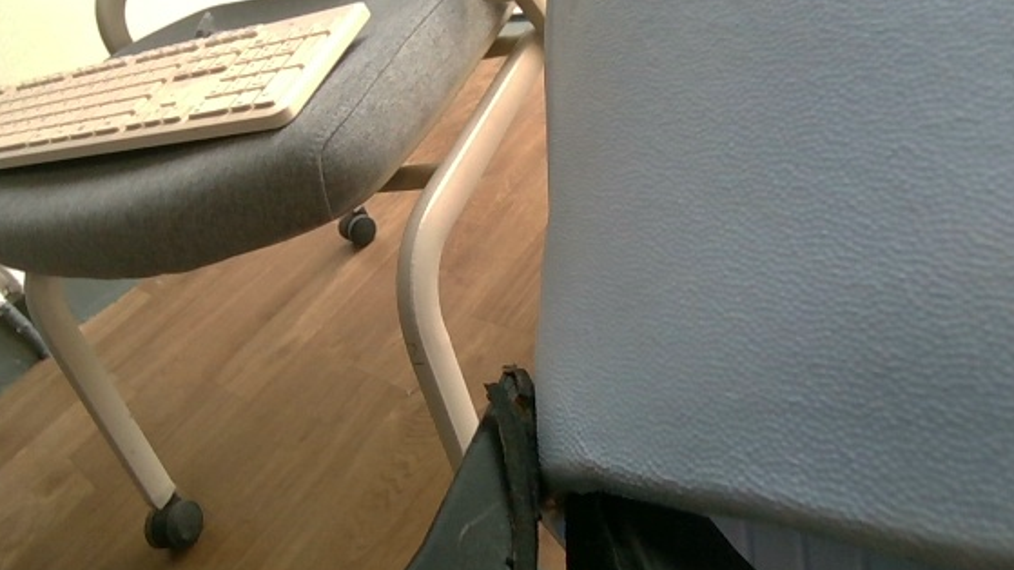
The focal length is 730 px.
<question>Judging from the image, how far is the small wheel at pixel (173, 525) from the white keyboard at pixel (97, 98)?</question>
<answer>0.494 m</answer>
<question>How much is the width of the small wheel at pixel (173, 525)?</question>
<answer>0.061 m</answer>
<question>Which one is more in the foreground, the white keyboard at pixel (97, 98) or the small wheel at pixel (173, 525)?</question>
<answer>the white keyboard</answer>
